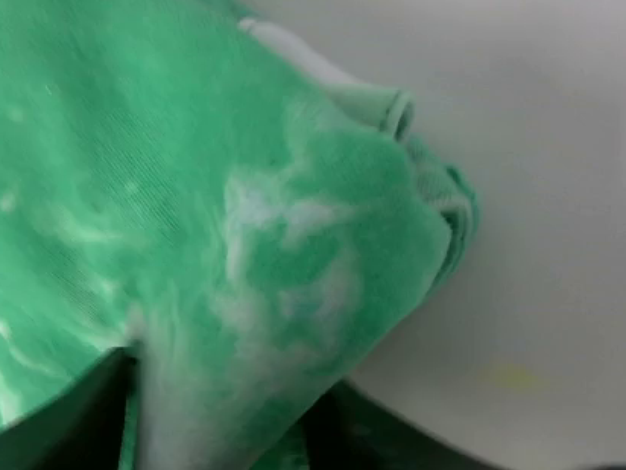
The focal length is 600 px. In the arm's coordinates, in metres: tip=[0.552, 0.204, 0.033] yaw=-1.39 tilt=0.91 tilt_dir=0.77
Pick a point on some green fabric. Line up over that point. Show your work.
Green fabric: at (25, 157)
Where the gripper would land: (219, 365)
Gap right in the picture ≈ -0.056 m
Gap up in the picture ≈ 0.053 m
Picture right, in the arm's axes = (cos(yaw), sin(yaw)) = (cos(-1.39), sin(-1.39)) = (0.180, -0.984)
Picture up, in the arm's axes = (-sin(yaw), cos(yaw)) = (0.984, 0.180)
Move = gap right × picture right + gap up × picture up = -0.056 × (0.180, -0.984) + 0.053 × (0.984, 0.180) = (0.042, 0.065) m
Goal = tip + move = (0.552, 0.204) + (0.042, 0.065) = (0.594, 0.269) m
Length of the move = √(0.042² + 0.065²) = 0.077 m
Lined up before the move (within 0.02 m)? 0.077 ≥ 0.02, so no
